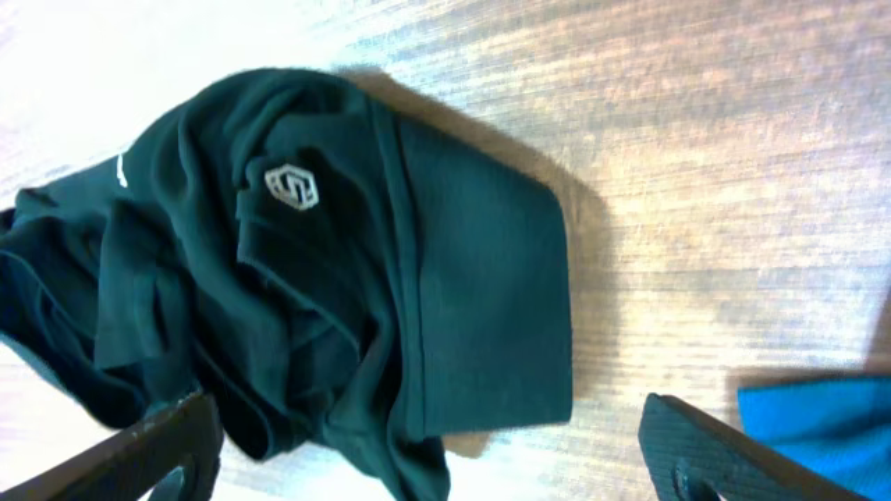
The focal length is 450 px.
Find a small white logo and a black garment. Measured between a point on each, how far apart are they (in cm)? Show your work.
Small white logo: pixel (288, 180), depth ≈ 16.4 cm
Black garment: pixel (301, 262), depth ≈ 15.9 cm
Difference in the image plane ≈ 3.0 cm
Depth difference = 16.4 - 15.9 = 0.5 cm
Straight-line distance = √(difference in the image plane² + depth difference²) = √(3.0² + 0.5²) = 3.0 cm
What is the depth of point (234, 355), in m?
0.228
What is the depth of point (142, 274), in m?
0.212
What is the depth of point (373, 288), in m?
0.173
